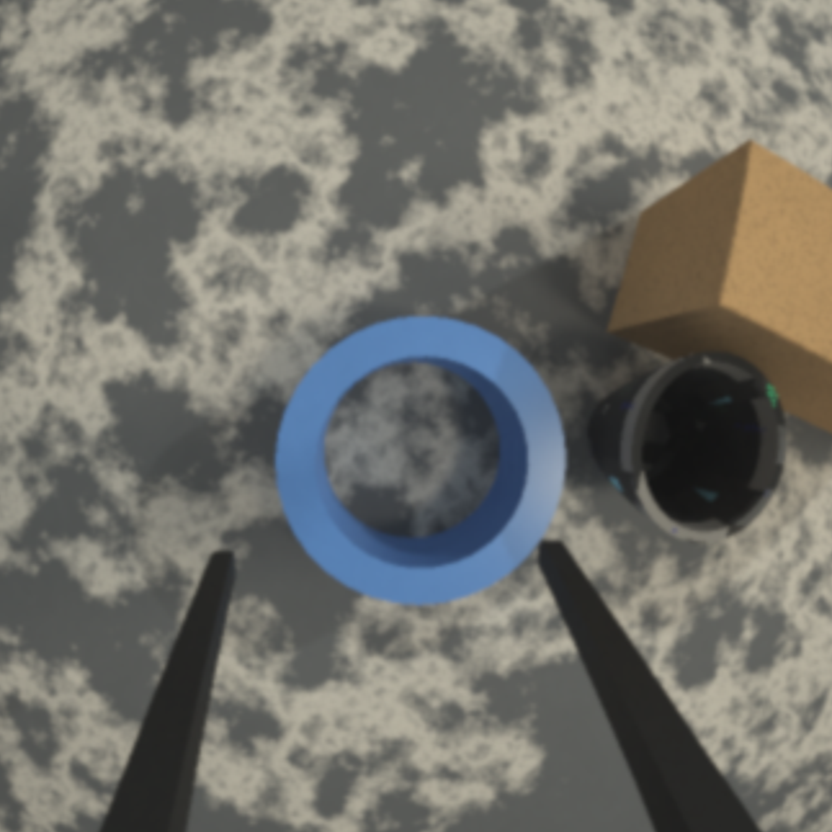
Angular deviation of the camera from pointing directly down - 5 deg
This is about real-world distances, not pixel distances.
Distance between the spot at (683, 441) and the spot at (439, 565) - 4.9 inches
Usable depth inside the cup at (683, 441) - 2.8 inches
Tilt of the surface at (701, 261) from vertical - 0 deg
